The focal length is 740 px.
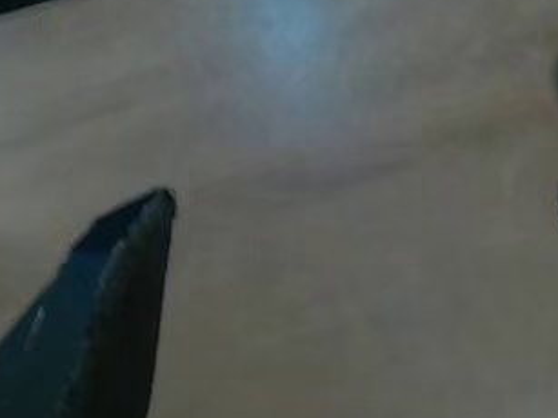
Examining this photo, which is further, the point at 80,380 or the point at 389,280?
the point at 389,280

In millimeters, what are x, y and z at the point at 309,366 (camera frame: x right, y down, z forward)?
(11, 52, 260)

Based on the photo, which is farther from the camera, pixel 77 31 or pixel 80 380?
pixel 77 31

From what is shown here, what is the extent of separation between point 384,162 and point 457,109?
0.153 ft

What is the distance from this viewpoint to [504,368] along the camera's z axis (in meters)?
0.248

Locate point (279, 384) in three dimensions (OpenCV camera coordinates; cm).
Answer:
(0.0, 5.8, 25.7)

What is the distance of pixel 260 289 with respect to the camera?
28.3 centimetres

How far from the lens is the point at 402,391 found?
24.9 cm

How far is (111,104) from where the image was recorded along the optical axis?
1.234 feet

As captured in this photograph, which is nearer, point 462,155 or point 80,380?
point 80,380

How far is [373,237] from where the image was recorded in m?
0.292

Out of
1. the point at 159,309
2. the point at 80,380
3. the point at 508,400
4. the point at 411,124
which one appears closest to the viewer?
the point at 80,380

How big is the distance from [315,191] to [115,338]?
235 mm

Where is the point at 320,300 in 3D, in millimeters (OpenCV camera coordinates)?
(15, 33, 276)

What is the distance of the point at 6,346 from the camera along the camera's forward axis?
7.7cm

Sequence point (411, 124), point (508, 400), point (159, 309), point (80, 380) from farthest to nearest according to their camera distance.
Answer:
point (411, 124) > point (508, 400) > point (159, 309) > point (80, 380)

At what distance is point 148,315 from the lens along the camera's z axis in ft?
0.317

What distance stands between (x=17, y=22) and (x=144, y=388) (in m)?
0.400

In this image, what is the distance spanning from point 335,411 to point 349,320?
3.4 centimetres

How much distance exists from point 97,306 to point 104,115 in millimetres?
305

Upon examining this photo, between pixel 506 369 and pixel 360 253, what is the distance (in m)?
0.069

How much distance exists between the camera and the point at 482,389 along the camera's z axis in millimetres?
245

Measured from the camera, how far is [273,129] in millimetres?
345
